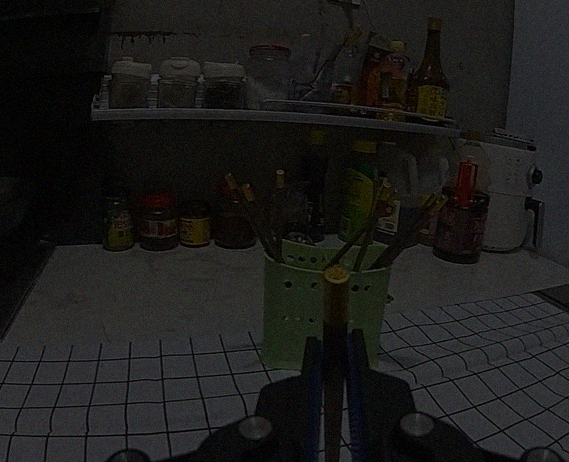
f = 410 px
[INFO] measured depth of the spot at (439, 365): 445 millimetres
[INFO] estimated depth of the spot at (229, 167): 879 millimetres
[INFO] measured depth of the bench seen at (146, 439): 317 millimetres
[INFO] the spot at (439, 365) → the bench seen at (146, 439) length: 340 millimetres
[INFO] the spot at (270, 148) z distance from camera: 892 millimetres
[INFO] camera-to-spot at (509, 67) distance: 1019 millimetres
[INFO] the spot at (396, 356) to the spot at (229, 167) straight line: 562 millimetres
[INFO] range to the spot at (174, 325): 538 millimetres
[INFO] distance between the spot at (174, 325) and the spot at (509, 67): 1139 millimetres
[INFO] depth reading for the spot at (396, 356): 478 millimetres
